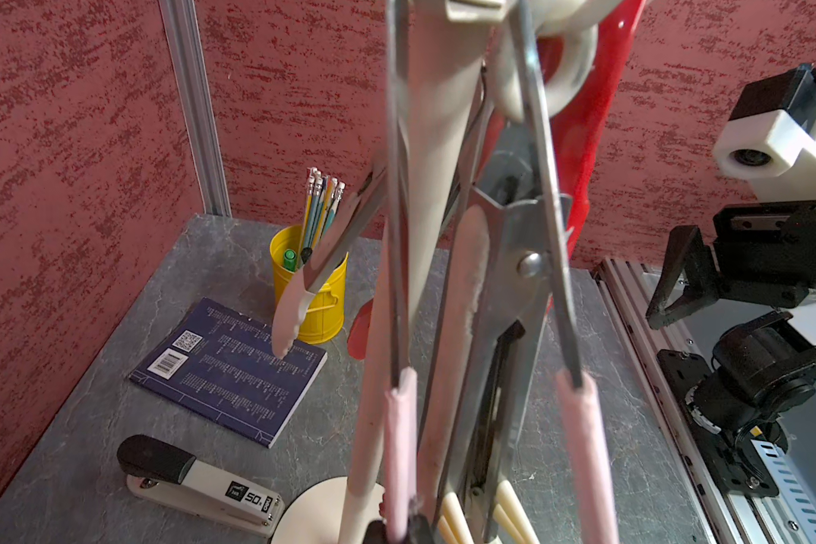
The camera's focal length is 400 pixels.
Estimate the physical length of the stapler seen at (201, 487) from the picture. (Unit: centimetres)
Approx. 14.7 centimetres
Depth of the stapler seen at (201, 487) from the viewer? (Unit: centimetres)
Approx. 35.2 centimetres
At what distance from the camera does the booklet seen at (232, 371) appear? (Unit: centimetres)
Approx. 47.7 centimetres
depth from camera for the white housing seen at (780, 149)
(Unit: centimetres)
Approx. 22.3 centimetres
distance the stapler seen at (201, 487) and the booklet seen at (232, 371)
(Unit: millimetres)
Approx. 150 millimetres
